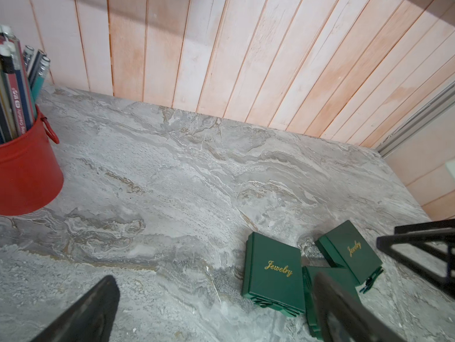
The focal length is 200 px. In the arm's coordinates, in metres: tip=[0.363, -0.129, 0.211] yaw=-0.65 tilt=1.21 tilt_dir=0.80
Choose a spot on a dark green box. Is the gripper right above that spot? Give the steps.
Dark green box: at (273, 287)
Where the gripper would land: (165, 327)
Gap right in the picture ≈ 0.134 m
Gap up in the picture ≈ 0.040 m
Picture right, in the arm's axes = (cos(yaw), sin(yaw)) = (cos(-0.65), sin(-0.65)) = (0.796, -0.605)
Picture up, in the arm's axes = (-sin(yaw), cos(yaw)) = (0.605, 0.796)
Move = gap right · picture right + gap up · picture up = 0.134 · (0.796, -0.605) + 0.040 · (0.605, 0.796) = (0.131, -0.049) m
New position = tip + move = (0.363, -0.129) + (0.131, -0.049) = (0.494, -0.178) m
Distance to move = √(0.131² + (-0.049)²) = 0.140 m
Lined up (within 0.02 m)? 0.140 ≥ 0.02, so no
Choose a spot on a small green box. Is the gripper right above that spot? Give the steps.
Small green box: at (346, 249)
Where the gripper would land: (165, 327)
Gap right in the picture ≈ 0.291 m
Gap up in the picture ≈ 0.106 m
Picture right, in the arm's axes = (cos(yaw), sin(yaw)) = (cos(-0.65), sin(-0.65)) = (0.796, -0.605)
Picture up, in the arm's axes = (-sin(yaw), cos(yaw)) = (0.605, 0.796)
Move = gap right · picture right + gap up · picture up = 0.291 · (0.796, -0.605) + 0.106 · (0.605, 0.796) = (0.296, -0.092) m
New position = tip + move = (0.363, -0.129) + (0.296, -0.092) = (0.659, -0.221) m
Distance to move = √(0.296² + (-0.092)²) = 0.310 m
Lined up (within 0.02 m)? 0.310 ≥ 0.02, so no
